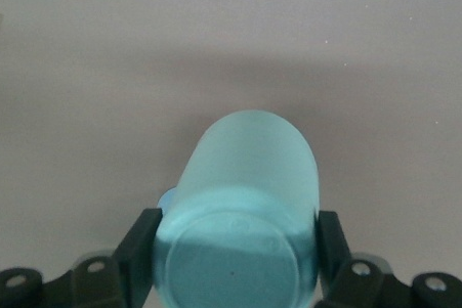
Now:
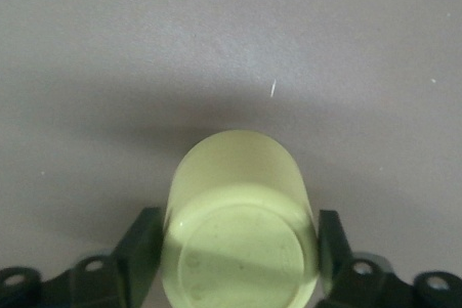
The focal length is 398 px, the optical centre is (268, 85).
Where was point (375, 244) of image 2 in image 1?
out of view
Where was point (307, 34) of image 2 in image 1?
out of view
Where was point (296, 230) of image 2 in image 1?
moved
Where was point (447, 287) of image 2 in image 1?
on the gripper
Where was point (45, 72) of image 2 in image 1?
out of view
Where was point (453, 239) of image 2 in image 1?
out of view
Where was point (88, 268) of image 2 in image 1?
on the gripper
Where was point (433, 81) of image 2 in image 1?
out of view
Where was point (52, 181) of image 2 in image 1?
out of view
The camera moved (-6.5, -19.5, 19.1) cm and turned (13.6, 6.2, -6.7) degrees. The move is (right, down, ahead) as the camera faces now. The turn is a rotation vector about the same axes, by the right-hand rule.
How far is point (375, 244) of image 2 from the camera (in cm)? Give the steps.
In image 1: out of view, so can't triangulate
Estimated depth ≈ 22.7 cm
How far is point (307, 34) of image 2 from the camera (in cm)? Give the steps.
In image 1: out of view, so can't triangulate
Estimated depth ≈ 22.3 cm
